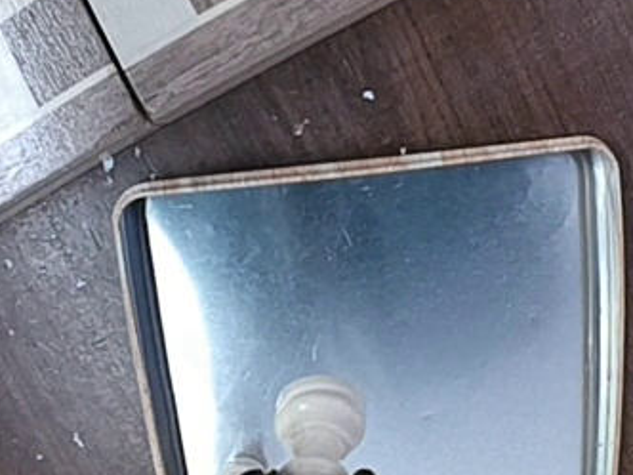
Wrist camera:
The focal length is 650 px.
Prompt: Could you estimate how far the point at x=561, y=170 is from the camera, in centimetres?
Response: I'd estimate 21.2 centimetres.

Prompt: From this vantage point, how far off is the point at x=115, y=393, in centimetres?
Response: Around 22.6 centimetres.

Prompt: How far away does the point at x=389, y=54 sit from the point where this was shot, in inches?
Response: 8.1 inches or so.

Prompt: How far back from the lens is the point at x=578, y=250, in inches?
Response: The depth is 8.6 inches.

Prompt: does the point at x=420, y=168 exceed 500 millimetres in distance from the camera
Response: nope

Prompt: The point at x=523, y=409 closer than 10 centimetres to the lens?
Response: nope

